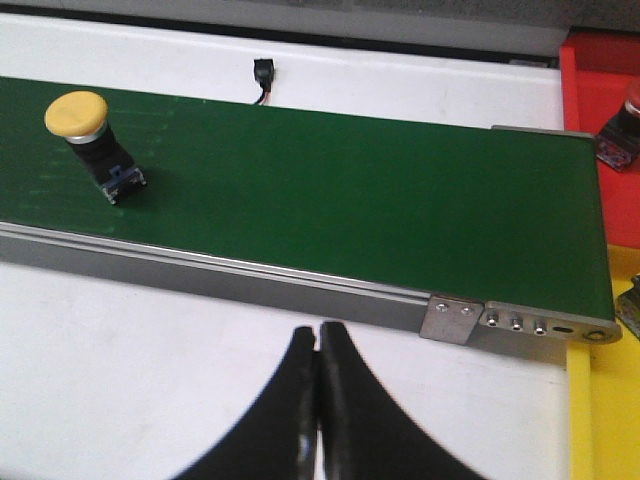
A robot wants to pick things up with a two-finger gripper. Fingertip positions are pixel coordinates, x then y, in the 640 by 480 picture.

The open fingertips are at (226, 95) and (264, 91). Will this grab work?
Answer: No

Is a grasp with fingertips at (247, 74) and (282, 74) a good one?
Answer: Yes

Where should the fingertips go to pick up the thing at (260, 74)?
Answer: [[245, 77], [283, 75]]

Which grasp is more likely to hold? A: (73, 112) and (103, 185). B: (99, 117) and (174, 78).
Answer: A

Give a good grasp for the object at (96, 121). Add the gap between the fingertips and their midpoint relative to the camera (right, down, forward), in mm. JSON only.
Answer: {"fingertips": [[51, 164], [137, 123]], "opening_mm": 60, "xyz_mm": [-148, -57, 331]}

